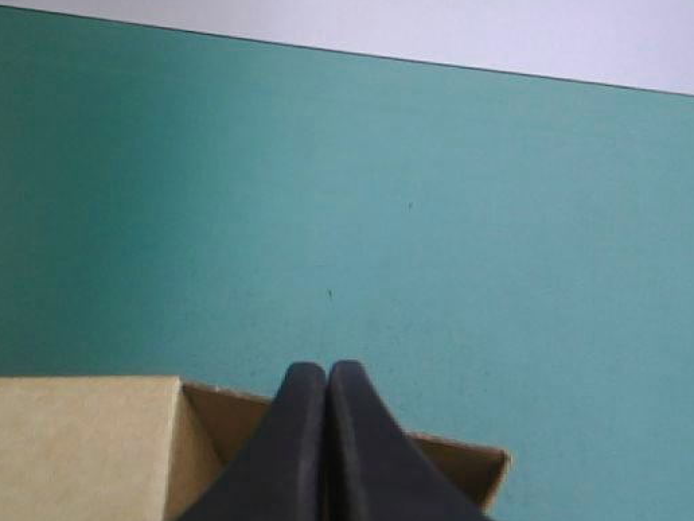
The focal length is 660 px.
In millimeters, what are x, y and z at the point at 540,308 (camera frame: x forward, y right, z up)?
(432, 122, -30)

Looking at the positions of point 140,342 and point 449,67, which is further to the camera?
point 449,67

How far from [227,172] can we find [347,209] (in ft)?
0.291

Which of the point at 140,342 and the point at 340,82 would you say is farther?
the point at 340,82

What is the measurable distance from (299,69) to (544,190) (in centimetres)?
20.6

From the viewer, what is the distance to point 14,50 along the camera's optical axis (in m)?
0.500

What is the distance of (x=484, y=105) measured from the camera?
51.1 centimetres

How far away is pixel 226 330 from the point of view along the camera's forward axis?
40.7 centimetres

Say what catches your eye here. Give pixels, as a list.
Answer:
- box (32, 442)

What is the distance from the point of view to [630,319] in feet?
1.425

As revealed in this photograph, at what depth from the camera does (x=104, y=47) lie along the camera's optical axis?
50.9cm

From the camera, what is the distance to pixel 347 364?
11.5 centimetres

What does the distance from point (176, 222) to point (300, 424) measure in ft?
1.198

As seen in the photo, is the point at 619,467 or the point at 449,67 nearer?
the point at 619,467

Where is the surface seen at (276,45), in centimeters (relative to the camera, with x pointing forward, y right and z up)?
(52.4, -5.6, 17.2)

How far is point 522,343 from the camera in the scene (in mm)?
420

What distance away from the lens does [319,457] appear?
0.306 ft

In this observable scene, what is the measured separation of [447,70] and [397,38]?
0.050 m
